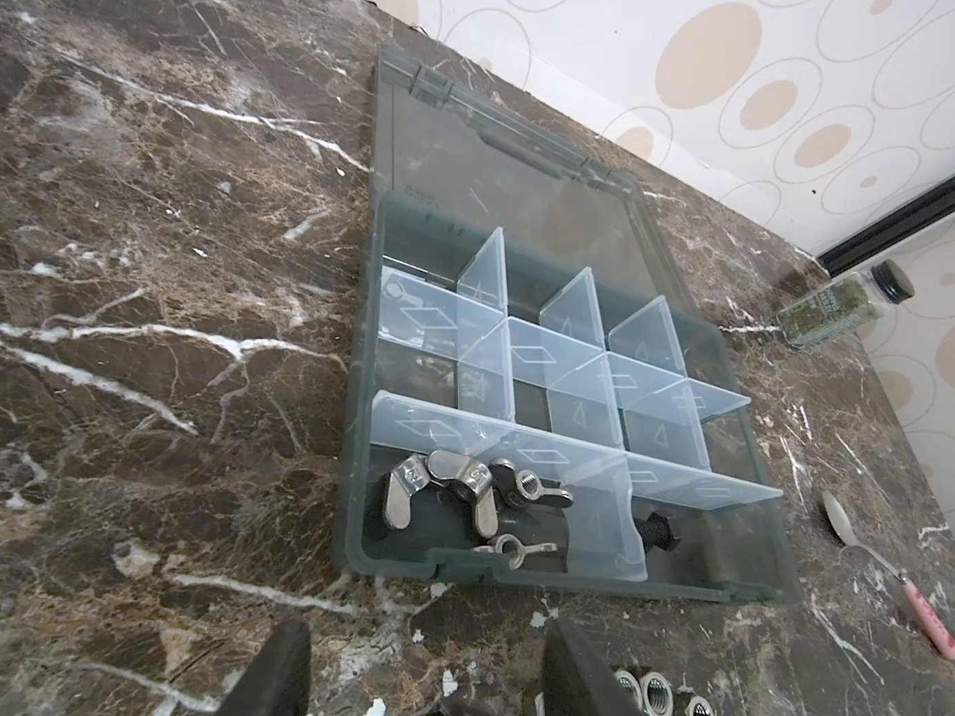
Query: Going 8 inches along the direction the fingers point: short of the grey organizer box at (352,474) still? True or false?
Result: False
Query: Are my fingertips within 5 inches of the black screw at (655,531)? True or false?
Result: False
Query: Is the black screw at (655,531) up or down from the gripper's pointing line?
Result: Down
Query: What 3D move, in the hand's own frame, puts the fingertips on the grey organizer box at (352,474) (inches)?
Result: Left by 1.2 inches, down by 1.3 inches and forward by 3.9 inches
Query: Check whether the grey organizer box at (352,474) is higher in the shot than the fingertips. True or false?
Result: True
